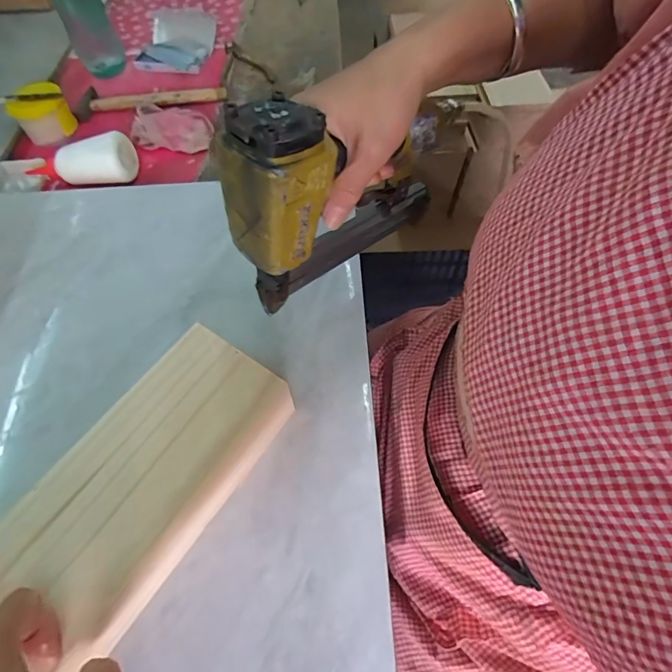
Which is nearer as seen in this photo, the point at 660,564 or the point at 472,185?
the point at 660,564

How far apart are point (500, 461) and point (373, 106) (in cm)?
21.7

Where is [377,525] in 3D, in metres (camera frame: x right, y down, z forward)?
(0.031, 0.144, 0.342)

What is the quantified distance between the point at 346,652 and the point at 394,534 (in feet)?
0.358

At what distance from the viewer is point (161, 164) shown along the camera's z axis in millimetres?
596

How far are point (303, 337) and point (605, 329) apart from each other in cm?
31.1

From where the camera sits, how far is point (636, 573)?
14.5cm

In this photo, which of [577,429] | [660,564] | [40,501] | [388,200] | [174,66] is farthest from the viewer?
[174,66]

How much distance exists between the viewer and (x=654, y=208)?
5.63 inches

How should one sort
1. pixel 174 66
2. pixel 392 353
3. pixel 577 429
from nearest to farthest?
1. pixel 577 429
2. pixel 392 353
3. pixel 174 66

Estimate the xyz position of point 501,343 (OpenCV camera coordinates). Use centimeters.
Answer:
(7.1, 0.3, 19.1)

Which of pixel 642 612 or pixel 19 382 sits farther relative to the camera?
pixel 19 382

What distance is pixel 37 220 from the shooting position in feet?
1.716

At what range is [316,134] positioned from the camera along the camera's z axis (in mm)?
242

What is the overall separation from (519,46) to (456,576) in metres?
0.382

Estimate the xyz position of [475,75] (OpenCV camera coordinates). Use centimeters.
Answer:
(10.1, -19.0, 30.8)

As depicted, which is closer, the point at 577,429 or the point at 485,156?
the point at 577,429

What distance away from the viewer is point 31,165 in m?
0.583

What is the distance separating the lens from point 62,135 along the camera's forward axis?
0.632m

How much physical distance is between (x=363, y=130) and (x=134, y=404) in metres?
0.261

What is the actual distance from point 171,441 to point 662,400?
0.943ft

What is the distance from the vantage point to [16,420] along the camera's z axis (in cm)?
39.0

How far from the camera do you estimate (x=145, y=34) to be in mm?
813
